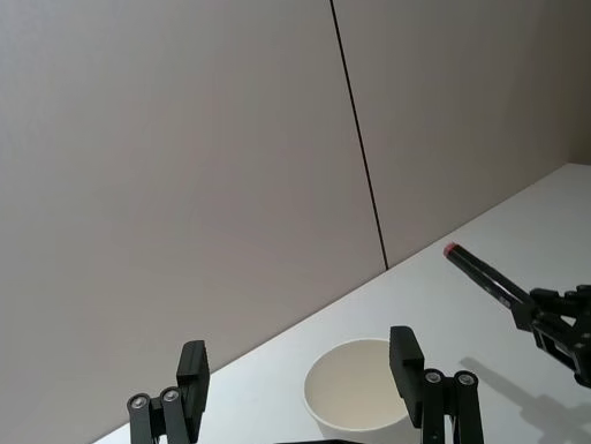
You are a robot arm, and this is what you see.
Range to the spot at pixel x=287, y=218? 53.9 centimetres
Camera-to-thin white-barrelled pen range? no thin white-barrelled pen in this image
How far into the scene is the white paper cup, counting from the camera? 34.7 centimetres
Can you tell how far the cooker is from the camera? not in the image
